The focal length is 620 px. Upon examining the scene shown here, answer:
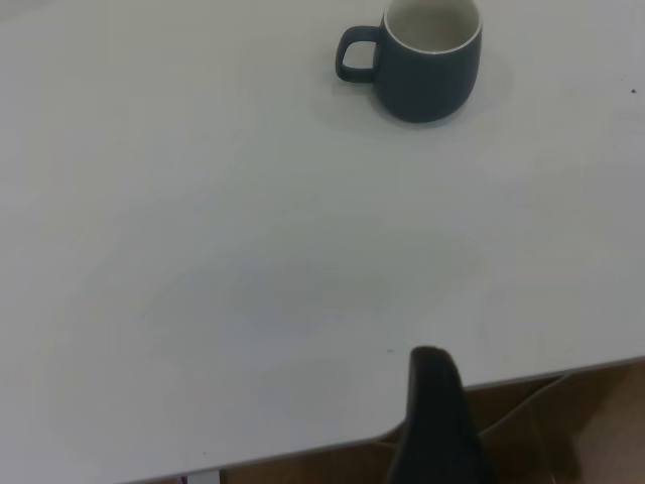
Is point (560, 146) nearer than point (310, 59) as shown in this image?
Yes

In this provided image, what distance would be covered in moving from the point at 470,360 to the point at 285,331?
5.70 inches

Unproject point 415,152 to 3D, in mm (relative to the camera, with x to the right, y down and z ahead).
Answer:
(78, -88, 559)

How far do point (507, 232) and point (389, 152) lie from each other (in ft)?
0.415

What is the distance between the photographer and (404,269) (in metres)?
0.509

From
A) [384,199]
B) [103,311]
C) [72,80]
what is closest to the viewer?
[103,311]

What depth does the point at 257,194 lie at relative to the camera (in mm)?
544

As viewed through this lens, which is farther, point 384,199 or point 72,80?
point 72,80

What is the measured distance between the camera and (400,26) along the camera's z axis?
526 millimetres

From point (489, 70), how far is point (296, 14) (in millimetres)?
202

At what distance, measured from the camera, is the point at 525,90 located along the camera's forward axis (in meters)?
0.587

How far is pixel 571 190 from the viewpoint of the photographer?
0.538m

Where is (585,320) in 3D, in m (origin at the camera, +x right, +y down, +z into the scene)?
(0.200, 0.055, 0.487)

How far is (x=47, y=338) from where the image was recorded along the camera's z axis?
0.491 m

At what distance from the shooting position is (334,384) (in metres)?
0.469

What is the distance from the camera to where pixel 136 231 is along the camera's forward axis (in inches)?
20.87

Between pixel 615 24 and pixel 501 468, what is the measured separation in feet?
3.287

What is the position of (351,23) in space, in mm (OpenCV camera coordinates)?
(22, -229, 628)

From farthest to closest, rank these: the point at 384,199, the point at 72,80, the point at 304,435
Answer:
the point at 72,80 > the point at 384,199 > the point at 304,435

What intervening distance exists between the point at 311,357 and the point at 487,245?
0.571 feet

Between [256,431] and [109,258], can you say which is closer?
[256,431]

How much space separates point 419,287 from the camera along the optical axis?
502 mm

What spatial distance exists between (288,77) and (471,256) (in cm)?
25.0
